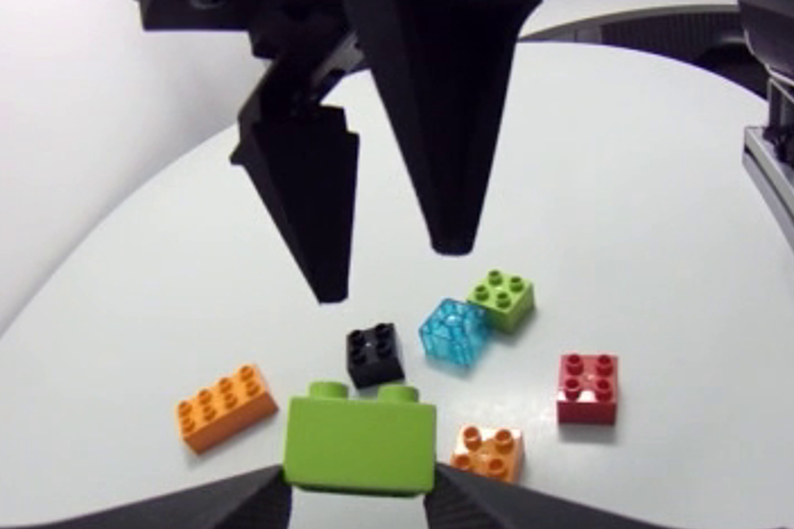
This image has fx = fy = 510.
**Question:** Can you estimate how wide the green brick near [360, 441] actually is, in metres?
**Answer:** 0.021

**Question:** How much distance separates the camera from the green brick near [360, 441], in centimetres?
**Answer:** 10.7

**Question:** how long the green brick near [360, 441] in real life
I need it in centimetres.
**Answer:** 3.2

